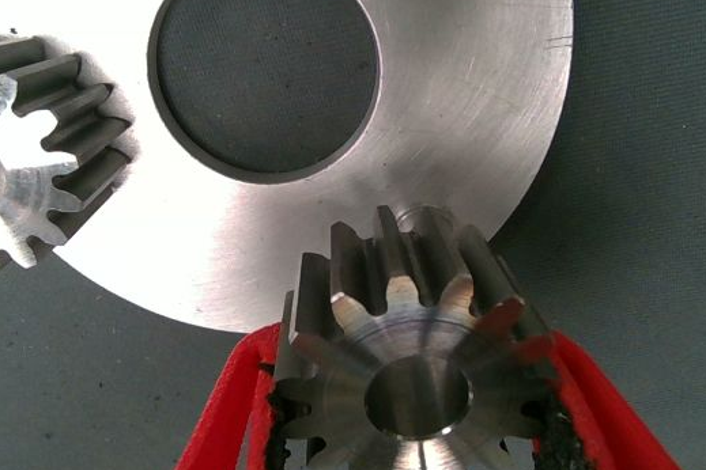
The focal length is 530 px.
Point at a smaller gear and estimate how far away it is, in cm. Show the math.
Pixel: (12, 165)
Edges: (18, 38), (18, 264)
Span in pixels = 264 − 38 = 226 px
True span ≈ 4.3 cm
Depth = focal length × true span ÷ span in pixels = 530 × 4.3 ÷ 226 = 10.1 cm
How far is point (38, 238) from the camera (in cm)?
10.1
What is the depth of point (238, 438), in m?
0.07
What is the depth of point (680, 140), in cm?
13.8
